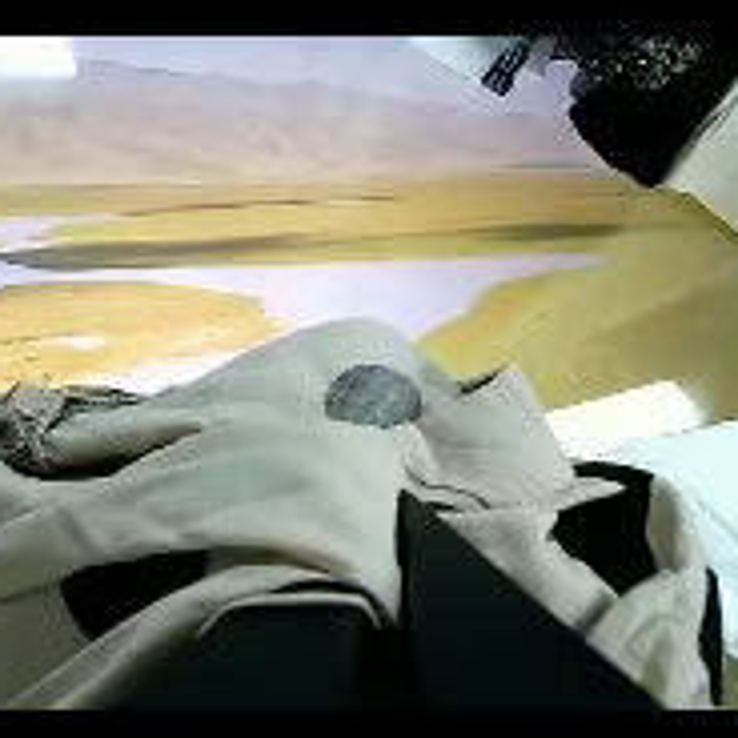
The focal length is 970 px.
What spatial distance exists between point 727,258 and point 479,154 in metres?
0.305

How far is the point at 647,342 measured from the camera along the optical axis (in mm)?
869

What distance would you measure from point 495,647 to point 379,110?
0.811 m

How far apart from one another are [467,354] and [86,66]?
36.7 centimetres

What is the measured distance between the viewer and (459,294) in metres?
0.788

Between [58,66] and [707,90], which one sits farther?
[707,90]

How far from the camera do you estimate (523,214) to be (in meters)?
0.895

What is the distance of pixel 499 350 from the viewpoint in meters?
0.771

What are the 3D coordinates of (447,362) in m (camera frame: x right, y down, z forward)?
(0.060, -0.005, 0.736)

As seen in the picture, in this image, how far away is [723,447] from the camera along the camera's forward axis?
81.5cm

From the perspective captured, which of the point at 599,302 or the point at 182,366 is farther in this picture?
the point at 599,302

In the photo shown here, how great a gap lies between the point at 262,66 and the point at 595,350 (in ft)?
1.242

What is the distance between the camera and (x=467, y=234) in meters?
0.839

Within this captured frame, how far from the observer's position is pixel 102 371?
590mm

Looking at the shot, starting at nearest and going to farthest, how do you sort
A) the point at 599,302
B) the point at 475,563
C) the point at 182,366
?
the point at 475,563 < the point at 182,366 < the point at 599,302

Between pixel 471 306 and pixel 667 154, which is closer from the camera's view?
pixel 471 306

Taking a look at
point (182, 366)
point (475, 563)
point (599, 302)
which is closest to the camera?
point (475, 563)

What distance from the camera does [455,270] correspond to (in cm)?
80.3

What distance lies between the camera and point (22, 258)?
2.004 feet

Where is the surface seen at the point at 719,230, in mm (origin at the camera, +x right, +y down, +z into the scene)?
(378, -149, 1045)

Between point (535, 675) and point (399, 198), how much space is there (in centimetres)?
73.5

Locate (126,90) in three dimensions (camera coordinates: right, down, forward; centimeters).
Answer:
(-18.7, -21.5, 74.6)

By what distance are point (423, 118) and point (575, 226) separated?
17.7cm
